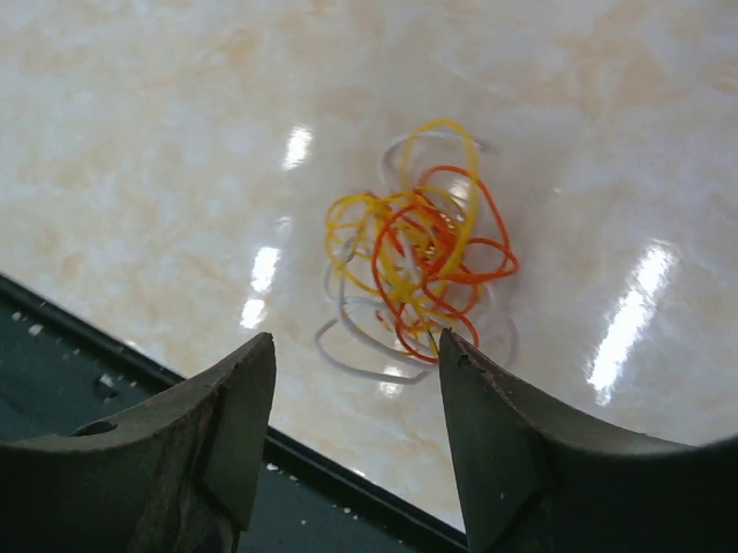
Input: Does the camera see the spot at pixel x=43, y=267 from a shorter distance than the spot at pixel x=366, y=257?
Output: No
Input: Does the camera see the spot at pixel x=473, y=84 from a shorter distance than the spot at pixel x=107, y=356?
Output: Yes
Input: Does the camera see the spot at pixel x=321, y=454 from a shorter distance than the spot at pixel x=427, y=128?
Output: No
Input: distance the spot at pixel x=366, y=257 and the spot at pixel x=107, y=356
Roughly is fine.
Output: About 18 centimeters
